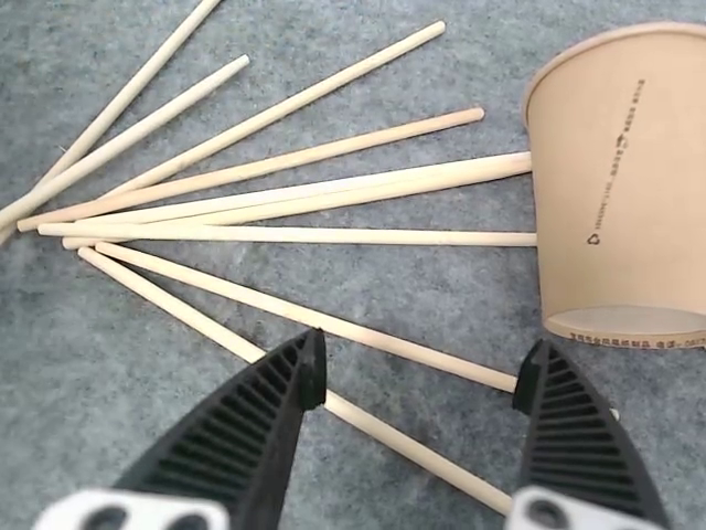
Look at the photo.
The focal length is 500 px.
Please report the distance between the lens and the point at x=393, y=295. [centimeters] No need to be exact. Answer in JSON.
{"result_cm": 18}
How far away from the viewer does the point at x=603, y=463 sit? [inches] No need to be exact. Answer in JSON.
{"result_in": 4}
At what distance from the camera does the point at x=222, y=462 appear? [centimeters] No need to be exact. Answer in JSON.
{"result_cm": 8}
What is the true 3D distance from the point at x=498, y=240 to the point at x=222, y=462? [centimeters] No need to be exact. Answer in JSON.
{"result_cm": 14}
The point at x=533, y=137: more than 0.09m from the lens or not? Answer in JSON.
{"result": true}
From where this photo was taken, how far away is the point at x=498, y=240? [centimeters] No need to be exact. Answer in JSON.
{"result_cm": 19}
